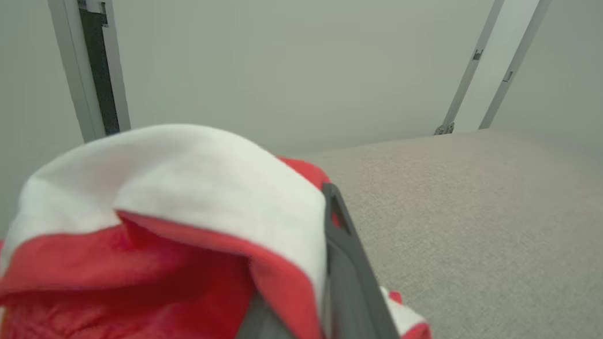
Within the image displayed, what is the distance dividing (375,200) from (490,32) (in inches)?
34.15

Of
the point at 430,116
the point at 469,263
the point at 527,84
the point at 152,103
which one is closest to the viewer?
the point at 469,263

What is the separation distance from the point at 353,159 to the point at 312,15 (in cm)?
37.7

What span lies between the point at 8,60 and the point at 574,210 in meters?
0.80

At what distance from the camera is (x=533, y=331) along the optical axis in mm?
193

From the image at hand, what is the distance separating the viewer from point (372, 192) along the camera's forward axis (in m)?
0.32

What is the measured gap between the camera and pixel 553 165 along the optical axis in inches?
17.90

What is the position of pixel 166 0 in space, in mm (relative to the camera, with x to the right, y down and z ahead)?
(-216, -270, 464)

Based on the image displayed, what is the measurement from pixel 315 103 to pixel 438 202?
1.575 ft

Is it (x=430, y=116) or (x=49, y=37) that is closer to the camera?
(x=49, y=37)

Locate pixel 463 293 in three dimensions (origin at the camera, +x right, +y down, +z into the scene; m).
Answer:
(0.131, 0.101, 0.217)

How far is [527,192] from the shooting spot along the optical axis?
365 millimetres

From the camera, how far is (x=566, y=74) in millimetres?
665

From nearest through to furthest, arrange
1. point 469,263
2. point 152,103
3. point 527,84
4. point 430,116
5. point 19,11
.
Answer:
point 469,263, point 19,11, point 152,103, point 527,84, point 430,116

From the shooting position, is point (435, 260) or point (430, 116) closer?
point (435, 260)

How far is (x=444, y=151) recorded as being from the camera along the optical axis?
44.7 cm

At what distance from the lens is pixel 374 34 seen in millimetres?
714

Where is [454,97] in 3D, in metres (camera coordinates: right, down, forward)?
(0.580, -0.274, 1.044)

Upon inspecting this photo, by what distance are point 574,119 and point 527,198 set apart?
0.53m

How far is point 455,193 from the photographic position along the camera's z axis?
1.123 ft

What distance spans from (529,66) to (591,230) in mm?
635

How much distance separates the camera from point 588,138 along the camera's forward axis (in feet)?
2.11

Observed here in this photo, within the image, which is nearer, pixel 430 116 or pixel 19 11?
pixel 19 11
